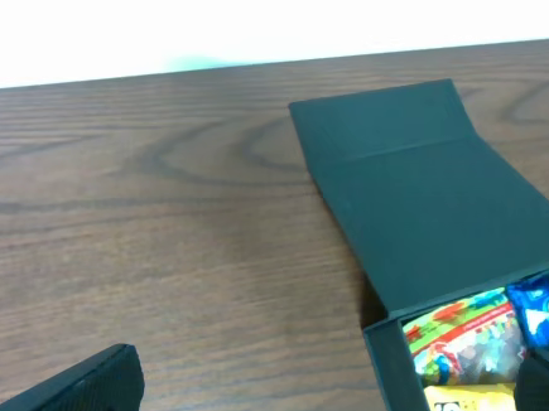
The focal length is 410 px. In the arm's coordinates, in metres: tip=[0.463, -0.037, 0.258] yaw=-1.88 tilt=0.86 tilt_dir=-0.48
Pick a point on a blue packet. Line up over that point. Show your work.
Blue packet: pixel (545, 324)
Spot straight below the gripper: (264, 382)
Error right in the picture ≈ 0.239 m
Error up in the picture ≈ 0.048 m
Picture right, in the arm's axes = (cos(yaw), sin(yaw)) = (cos(-1.88), sin(-1.88)) = (-0.304, -0.953)
Picture up, in the arm's axes = (-sin(yaw), cos(yaw)) = (0.953, -0.304)
Move = error right × picture right + error up × picture up = 0.239 × (-0.304, -0.953) + 0.048 × (0.953, -0.304) = (-0.027, -0.242) m
New position = tip + move = (0.463, -0.037) + (-0.027, -0.242) = (0.436, -0.279) m
Distance to move = √((-0.027)² + (-0.242)²) = 0.244 m
Lined up to begin with (within 0.02 m)? 0.244 ≥ 0.02, so no
